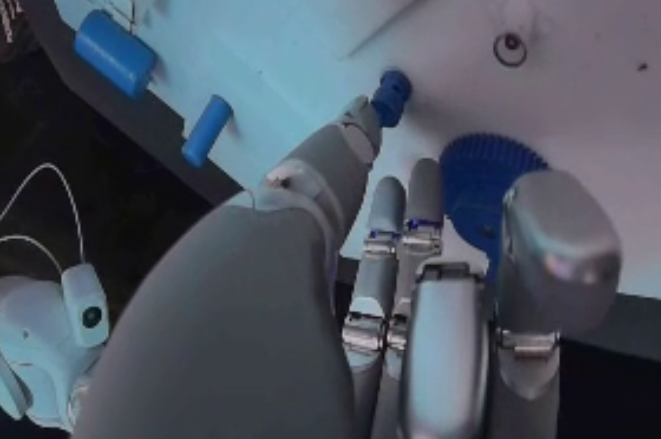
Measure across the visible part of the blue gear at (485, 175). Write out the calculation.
Actual size ≈ 4.1 cm
Edges: (457, 230), (506, 138)
Size in pixels = sqrt((506 - 457)^2 + (230 - 138)^2) = 104 px
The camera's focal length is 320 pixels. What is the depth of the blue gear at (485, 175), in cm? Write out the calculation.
Distance = focal length * actual size / size in pixels = 320 * 4.1 / 104 = 12.6 cm
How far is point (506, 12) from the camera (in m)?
0.071
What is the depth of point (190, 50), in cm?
18.1
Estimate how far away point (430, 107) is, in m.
0.120
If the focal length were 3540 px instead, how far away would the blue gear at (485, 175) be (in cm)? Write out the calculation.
Distance = focal length * actual size / size in pixels = 3540 * 4.1 / 104 = 139.6 cm
